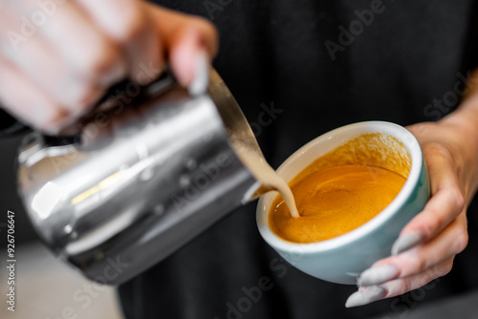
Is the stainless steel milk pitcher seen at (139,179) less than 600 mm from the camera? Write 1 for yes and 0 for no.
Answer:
1
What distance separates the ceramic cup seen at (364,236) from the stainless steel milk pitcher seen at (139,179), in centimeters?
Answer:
11.3 cm.
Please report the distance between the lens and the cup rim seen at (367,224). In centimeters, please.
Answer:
35.4 cm.
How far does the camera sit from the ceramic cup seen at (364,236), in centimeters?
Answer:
35.1 cm.
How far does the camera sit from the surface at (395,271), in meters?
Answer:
0.366 m.
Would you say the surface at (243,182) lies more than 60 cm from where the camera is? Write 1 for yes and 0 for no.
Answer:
0
